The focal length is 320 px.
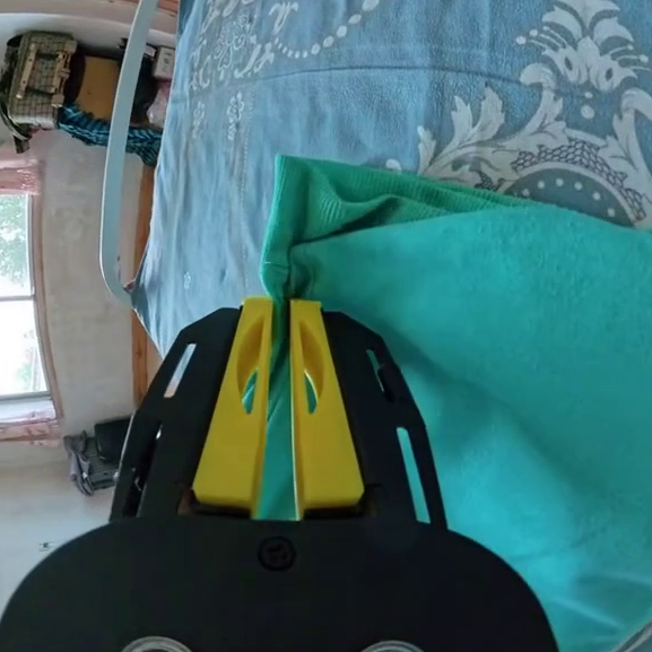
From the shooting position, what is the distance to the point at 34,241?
73.78 inches

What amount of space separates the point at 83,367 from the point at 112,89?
2.692m

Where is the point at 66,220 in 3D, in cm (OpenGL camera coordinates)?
(-215.0, 86.7, -196.3)

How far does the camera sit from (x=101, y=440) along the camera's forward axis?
286.4cm

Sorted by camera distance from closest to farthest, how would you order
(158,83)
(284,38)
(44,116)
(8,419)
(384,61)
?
(384,61) → (284,38) → (44,116) → (158,83) → (8,419)

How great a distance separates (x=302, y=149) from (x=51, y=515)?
420.6cm

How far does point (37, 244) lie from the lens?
191.2 centimetres

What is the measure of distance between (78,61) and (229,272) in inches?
79.79

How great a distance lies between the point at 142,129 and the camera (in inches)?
60.55

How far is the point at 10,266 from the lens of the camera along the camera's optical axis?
1904 mm

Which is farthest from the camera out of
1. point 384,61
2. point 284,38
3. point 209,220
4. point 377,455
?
point 209,220

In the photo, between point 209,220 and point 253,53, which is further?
point 209,220

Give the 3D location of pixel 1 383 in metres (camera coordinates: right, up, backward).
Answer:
(-3.544, -0.723, -2.277)

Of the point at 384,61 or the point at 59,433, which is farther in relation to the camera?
the point at 59,433

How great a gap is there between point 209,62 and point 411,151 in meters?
0.392

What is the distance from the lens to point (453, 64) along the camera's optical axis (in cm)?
14.2

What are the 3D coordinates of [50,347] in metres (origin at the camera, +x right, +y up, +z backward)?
(-2.708, -0.259, -2.364)

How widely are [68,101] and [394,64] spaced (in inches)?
81.33

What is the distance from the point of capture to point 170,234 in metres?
0.479

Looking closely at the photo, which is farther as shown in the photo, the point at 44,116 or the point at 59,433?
the point at 59,433

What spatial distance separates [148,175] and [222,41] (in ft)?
8.022

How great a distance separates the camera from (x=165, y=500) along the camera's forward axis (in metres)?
0.054

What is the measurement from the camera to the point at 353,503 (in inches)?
2.43
